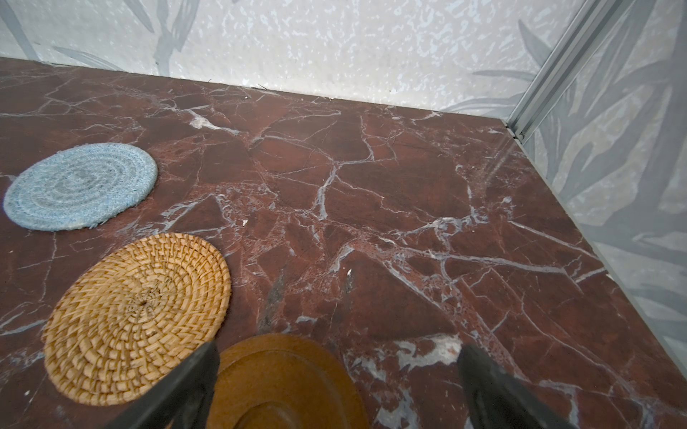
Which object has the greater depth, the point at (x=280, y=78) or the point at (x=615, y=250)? the point at (x=280, y=78)
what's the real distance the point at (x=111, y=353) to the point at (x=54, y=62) I get 0.508 meters.
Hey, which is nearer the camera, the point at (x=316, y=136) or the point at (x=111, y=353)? It's the point at (x=111, y=353).
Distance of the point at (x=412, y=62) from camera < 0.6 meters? yes
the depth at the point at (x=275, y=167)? Approximately 0.268 meters.
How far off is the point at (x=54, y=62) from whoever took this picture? Around 0.392 meters.
